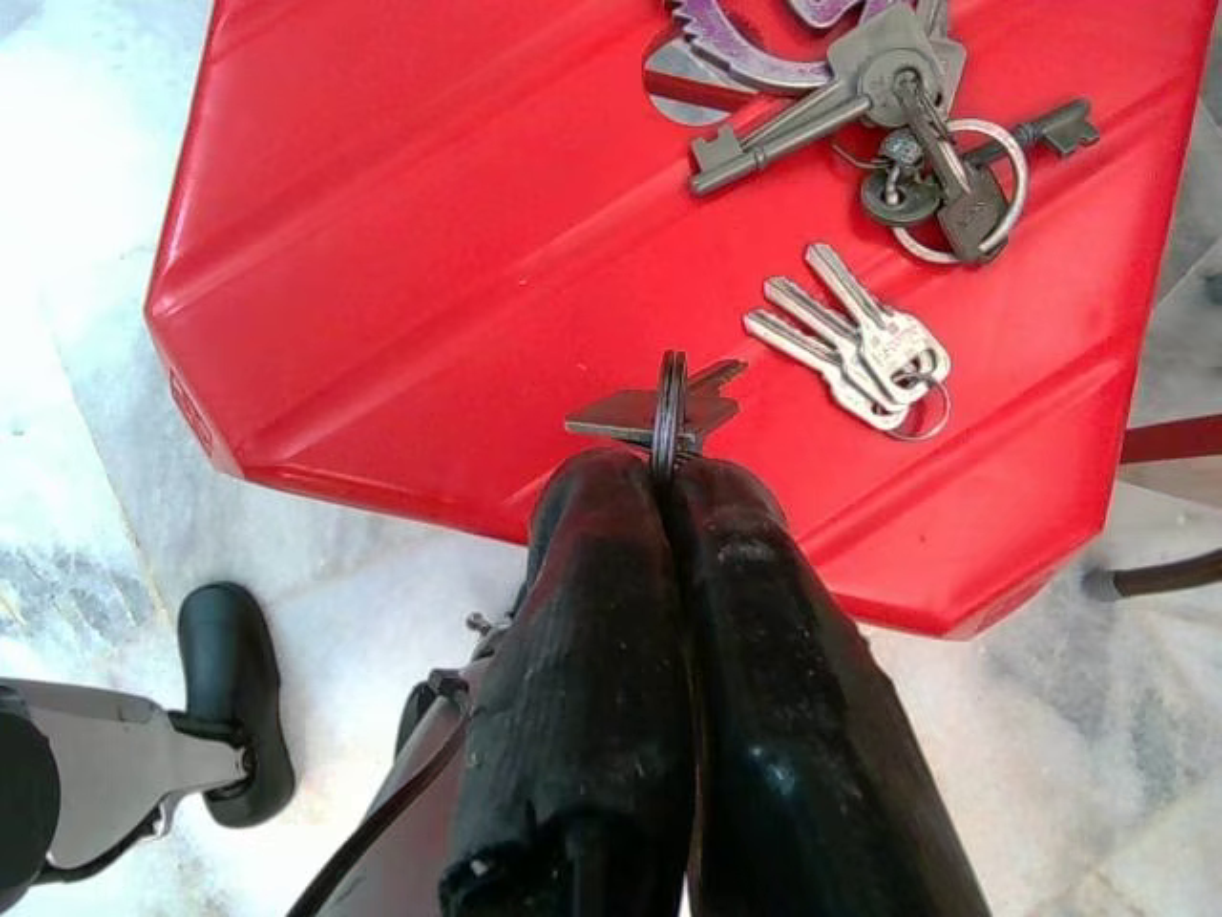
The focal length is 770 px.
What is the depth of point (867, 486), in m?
0.20
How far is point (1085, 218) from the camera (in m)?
0.20
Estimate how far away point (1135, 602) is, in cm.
64.4
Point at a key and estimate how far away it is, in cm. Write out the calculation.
Pixel: (766, 325)
Edges: (753, 311), (898, 427)
Span in the image = sqrt((898 - 753)^2 + (427 - 311)^2) = 186 px
Actual span ≈ 4.7 cm
Distance from the camera = focal length * actual span / span in the image = 770 * 4.7 / 186 = 19.5 cm
